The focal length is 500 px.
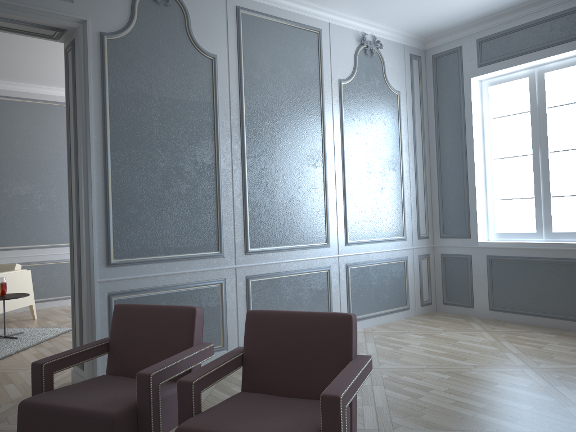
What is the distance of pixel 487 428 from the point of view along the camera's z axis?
7.47ft

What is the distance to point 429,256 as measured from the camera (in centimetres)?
499

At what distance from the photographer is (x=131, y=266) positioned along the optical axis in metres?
3.13

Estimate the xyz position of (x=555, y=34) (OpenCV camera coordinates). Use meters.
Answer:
(2.20, -1.42, 4.10)

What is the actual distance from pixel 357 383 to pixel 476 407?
3.97 ft

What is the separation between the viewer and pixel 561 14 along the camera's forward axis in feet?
13.3

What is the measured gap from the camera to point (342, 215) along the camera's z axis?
4.28 metres

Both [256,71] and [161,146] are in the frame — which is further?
[256,71]

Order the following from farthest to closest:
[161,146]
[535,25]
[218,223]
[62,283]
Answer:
[62,283]
[535,25]
[218,223]
[161,146]

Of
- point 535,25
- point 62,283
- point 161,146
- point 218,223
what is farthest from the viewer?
point 62,283

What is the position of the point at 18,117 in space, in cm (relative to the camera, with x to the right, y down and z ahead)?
(-326, -108, 605)

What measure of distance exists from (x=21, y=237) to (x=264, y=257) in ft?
12.4

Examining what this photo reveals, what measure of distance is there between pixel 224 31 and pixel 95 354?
2.42 meters

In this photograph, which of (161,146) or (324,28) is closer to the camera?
(161,146)

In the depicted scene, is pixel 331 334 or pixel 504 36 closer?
pixel 331 334

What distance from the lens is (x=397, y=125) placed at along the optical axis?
479cm

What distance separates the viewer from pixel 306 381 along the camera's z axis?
1.87 m

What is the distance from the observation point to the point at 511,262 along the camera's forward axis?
4.42 metres

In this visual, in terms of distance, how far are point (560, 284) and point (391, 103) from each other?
2.15m

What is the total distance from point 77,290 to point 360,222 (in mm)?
2392

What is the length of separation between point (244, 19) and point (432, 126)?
2299 millimetres

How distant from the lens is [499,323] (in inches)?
173

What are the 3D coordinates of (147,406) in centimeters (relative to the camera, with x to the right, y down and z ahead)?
(-50, 70, 176)
